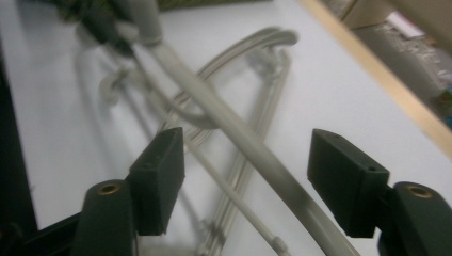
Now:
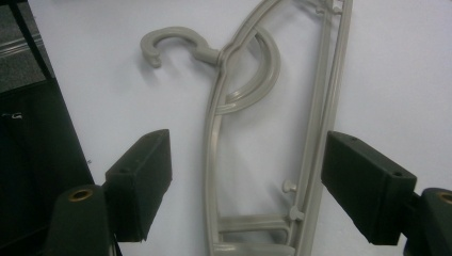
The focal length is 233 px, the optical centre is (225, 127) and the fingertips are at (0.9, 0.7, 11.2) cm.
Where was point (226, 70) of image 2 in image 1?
[173, 116]
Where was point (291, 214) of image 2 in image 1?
[199, 249]
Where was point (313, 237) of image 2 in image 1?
out of view
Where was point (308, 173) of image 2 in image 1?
[221, 216]
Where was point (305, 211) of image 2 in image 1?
[210, 249]
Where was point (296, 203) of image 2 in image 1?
[206, 241]
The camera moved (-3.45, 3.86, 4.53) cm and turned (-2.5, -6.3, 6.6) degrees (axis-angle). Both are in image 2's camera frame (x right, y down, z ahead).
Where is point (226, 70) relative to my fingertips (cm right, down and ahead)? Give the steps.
In image 1: (173, 116)
Lens distortion: small
Corrected for the turn = (173, 116) rotated by (2.5, 6.3, -6.6) degrees = (198, 111)
Shift in y = 111 − 70 = 41 px
Pixels from centre = 111 − 127 = -16 px
Depth = (focal length × move down − pixels from centre × move ahead) / shift = (233 × 3.86 − (-16) × 4.53) / 41 = (899.38 − (-72.48)) / 41 = 971.86 / 41 = 23.7 cm
Right of the camera = (x − centre x) × depth / focal length = (226 − 225) × 23.7 / 233 = 0.1 cm
Down from the camera = (y − centre y) × depth / focal length = (70 − 127) × 23.7 / 233 = -5.8 cm
Offset = (right, down, depth) − fingertips = (0.1, -5.8, 23.7) − (0.9, 0.7, 11.2) = (-0.8, -6.5, 12.5) cm
Would the fingertips close on that exact spot? no
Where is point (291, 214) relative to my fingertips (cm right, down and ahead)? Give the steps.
In image 1: (199, 249)
Lens distortion: small
Corrected for the turn = (199, 249) rotated by (2.5, 6.3, -6.6) degrees = (238, 237)
Shift in x = 238 − 291 = -53 px
Pixels from centre = 238 − 225 = 13 px
Depth = (focal length × move right − pixels from centre × move ahead) / shift = (233 × (-3.45) − 13 × 4.53) / (-53) = (-803.85 − 58.89) / (-53) = -862.74 / (-53) = 16.3 cm
Right of the camera = (x − centre x) × depth / focal length = (291 − 225) × 16.3 / 233 = 4.6 cm
Down from the camera = (y − centre y) × depth / focal length = (214 − 127) × 16.3 / 233 = 6.1 cm
Offset = (right, down, depth) − fingertips = (4.6, 6.1, 16.3) − (0.9, 0.7, 11.2) = (3.7, 5.4, 5.1) cm
Would the fingertips close on that exact spot? no
